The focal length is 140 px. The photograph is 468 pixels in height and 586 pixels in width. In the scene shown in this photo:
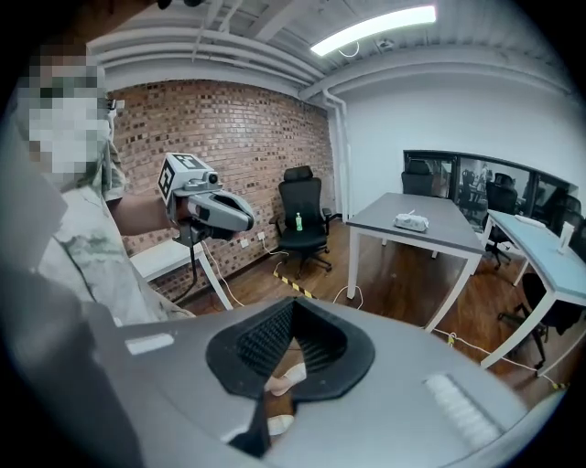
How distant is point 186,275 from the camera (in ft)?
3.789

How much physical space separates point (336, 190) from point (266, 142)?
1.711 m

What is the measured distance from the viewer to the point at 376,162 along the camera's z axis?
1.920 meters

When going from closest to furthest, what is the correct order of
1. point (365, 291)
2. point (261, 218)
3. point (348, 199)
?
point (365, 291) < point (261, 218) < point (348, 199)

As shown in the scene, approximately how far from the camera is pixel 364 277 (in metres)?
1.260

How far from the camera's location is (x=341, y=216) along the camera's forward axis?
2838 millimetres

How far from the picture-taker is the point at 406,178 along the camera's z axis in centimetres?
160.0

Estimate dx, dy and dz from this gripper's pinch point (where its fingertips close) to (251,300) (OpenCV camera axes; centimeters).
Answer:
(-41.3, 63.8, 112.6)

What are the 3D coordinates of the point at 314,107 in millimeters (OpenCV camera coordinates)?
(351, -2132, 1920)

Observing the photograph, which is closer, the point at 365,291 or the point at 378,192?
the point at 365,291

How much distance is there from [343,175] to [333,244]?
1.252 m

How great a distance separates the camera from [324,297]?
1.148 m

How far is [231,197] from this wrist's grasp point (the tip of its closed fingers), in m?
0.185

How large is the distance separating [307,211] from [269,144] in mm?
969

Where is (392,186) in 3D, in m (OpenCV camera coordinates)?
(1.577, -0.692, 1.900)

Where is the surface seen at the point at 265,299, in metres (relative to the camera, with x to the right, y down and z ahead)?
(-0.271, 0.668, 1.228)

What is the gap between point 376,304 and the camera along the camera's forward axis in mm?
955

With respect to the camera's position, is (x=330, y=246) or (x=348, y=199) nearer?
(x=330, y=246)

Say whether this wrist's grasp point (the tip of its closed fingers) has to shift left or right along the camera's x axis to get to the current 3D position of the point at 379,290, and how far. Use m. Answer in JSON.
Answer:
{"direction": "right", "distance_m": 0.780}

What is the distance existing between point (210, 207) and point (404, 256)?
1917 millimetres

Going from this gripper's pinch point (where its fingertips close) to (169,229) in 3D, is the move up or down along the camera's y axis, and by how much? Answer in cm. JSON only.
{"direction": "up", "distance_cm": 5.2}

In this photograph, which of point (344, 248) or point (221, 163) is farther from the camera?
point (344, 248)

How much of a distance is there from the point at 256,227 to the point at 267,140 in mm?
1096

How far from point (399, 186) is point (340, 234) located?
125.1cm

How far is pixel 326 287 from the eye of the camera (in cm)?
125.4

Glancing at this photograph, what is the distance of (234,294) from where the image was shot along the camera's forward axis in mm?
1313

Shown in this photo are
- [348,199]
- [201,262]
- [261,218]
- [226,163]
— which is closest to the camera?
[201,262]
